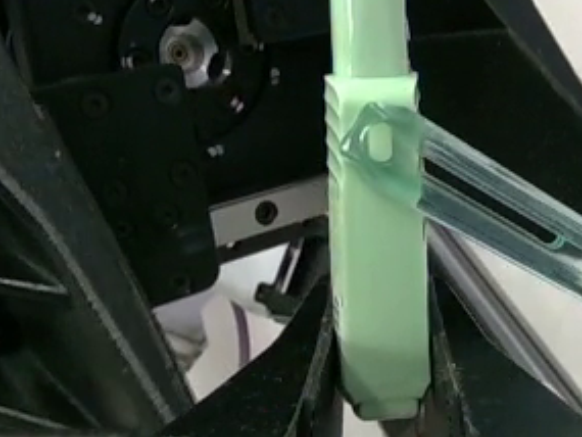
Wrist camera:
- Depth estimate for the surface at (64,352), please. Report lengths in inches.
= 5.2
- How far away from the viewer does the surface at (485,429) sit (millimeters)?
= 75
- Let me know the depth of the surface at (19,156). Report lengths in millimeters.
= 118
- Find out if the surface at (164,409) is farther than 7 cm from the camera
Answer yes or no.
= yes
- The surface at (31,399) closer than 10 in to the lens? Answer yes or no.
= yes
